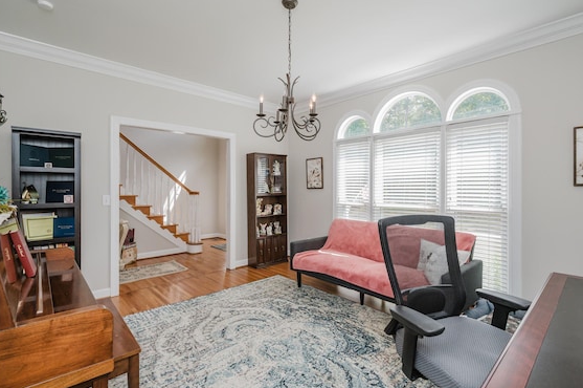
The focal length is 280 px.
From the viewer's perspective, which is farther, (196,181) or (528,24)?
(196,181)

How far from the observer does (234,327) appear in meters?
2.61

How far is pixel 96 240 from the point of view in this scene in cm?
345

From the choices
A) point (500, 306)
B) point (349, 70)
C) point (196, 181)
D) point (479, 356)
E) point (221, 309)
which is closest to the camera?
point (479, 356)

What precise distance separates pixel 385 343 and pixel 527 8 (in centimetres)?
304

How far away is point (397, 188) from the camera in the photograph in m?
3.76

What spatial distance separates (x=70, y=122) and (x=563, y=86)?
506 cm

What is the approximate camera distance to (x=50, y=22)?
2.70 metres

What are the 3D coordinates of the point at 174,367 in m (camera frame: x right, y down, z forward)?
(-0.84, 1.25, 2.04)

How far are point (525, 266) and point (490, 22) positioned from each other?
2.37 metres

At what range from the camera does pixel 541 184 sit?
261 centimetres

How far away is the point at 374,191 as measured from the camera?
4.02 m

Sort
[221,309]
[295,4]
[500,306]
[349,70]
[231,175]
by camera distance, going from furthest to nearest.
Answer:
[231,175] > [349,70] > [221,309] > [295,4] > [500,306]

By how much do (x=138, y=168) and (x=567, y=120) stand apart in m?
6.66

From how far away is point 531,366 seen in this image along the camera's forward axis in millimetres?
789

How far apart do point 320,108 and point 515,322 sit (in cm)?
386

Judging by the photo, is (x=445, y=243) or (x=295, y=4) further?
(x=295, y=4)

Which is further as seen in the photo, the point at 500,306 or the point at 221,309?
the point at 221,309

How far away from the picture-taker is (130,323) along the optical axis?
277 centimetres

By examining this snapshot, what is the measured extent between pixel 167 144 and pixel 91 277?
4320 mm

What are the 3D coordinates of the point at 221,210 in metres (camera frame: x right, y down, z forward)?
(-1.90, 0.45, 7.82)

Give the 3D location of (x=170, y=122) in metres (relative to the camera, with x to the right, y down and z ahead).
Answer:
(-1.66, -0.98, 4.00)

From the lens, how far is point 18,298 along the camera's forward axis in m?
1.26
